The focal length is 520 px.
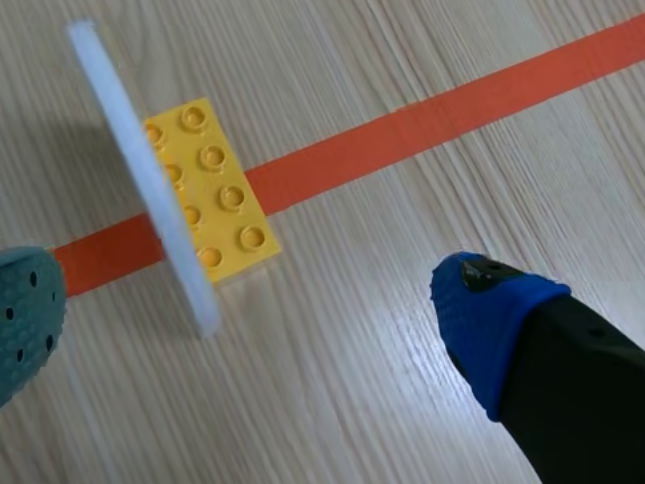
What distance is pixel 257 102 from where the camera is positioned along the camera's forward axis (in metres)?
0.215

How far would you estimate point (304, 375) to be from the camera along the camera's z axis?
0.196 meters

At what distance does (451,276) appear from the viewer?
0.359ft

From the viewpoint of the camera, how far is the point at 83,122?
8.04 inches

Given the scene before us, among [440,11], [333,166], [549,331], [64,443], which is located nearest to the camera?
[549,331]

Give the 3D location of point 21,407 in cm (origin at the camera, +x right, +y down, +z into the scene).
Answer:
(-10.9, 6.0, 18.1)

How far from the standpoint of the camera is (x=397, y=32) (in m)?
0.230

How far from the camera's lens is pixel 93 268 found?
19.3cm

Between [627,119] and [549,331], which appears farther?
[627,119]

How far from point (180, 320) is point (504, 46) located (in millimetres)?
182

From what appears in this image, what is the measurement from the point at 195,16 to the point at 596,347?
0.665 ft

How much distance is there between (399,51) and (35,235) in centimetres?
16.7

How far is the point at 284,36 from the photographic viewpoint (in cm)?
22.2

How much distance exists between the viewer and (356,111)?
0.722 ft

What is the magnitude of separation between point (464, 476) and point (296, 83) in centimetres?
17.0

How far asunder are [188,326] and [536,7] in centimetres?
20.7

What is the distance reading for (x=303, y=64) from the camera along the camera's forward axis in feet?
0.725

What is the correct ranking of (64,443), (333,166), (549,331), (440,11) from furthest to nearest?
(440,11)
(333,166)
(64,443)
(549,331)

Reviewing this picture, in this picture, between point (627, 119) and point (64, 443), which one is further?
point (627, 119)

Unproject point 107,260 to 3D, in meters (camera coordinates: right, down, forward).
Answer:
(-0.082, 0.007, 0.195)

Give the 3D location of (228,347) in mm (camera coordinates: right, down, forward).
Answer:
(-36, 40, 195)

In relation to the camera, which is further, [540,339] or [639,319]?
[639,319]

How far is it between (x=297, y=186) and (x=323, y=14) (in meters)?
0.078
